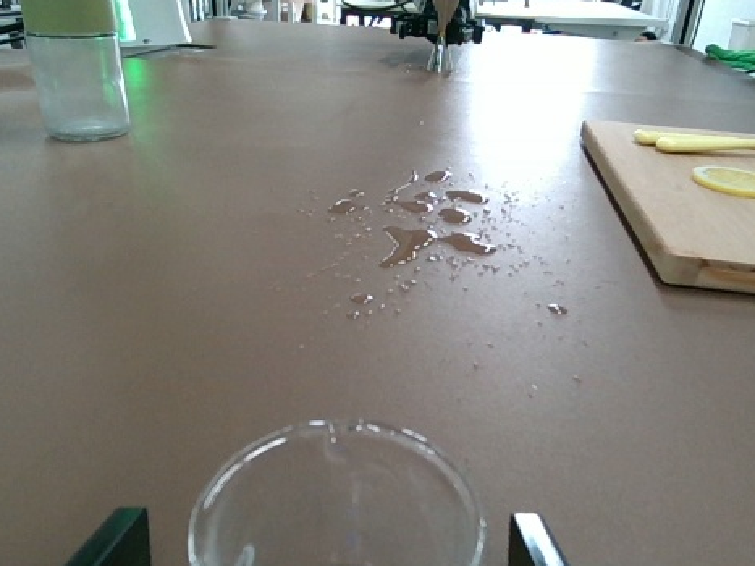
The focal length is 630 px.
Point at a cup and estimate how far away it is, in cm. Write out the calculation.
Position in the image: (337, 531)
Endpoints: (189, 552), (482, 552)
Span in the image = 482 - 189 = 293 px
Actual span: about 7.6 cm
Distance = focal length * actual span / span in the image = 630 * 7.6 / 293 = 16.3 cm
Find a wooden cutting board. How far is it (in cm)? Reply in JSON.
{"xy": [704, 238], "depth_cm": 33.5}
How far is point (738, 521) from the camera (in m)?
0.18
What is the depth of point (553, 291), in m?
0.31
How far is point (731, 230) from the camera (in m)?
0.35
